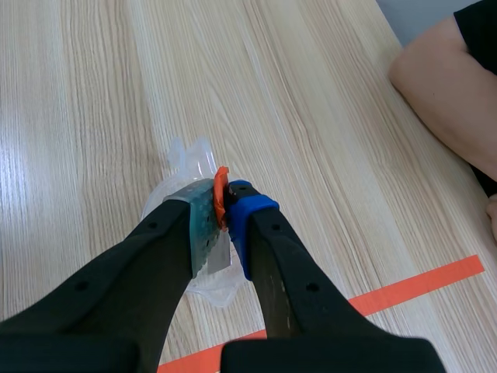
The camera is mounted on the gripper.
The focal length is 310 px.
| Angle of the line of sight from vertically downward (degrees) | 24 |
